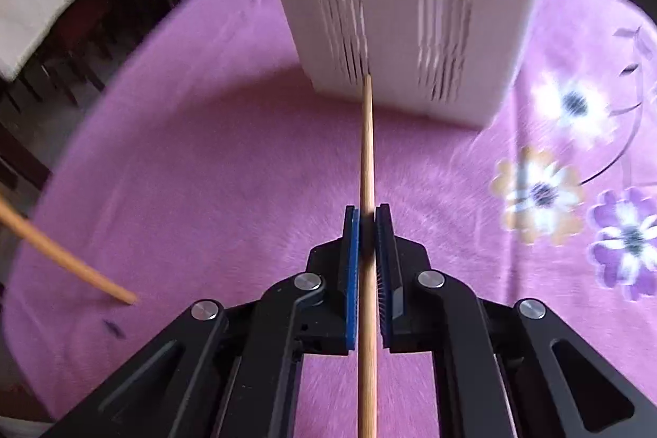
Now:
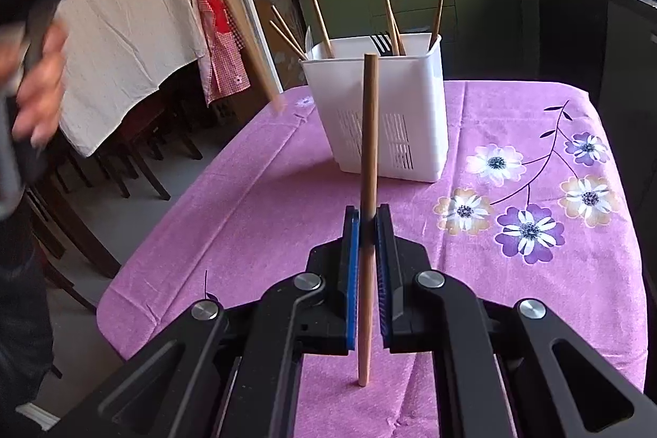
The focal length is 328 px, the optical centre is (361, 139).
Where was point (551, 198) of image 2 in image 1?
[654, 181]
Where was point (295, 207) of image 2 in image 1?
[230, 159]
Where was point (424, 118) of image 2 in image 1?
[516, 11]
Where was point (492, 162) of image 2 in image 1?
[571, 102]
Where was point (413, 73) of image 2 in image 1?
out of view
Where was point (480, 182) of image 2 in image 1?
[558, 137]
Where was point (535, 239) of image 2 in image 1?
[639, 255]
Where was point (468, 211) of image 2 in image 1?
[549, 196]
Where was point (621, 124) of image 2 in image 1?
hidden
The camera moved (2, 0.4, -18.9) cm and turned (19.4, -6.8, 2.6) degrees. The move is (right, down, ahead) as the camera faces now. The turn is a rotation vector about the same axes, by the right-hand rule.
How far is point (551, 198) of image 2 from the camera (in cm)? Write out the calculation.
Same point in image 1: (654, 181)
Lens distortion: too large to triangulate
Estimated depth ~ 30.6 cm
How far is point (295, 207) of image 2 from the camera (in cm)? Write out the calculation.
Same point in image 1: (230, 159)
Lens distortion: too large to triangulate
Estimated depth ~ 38.9 cm
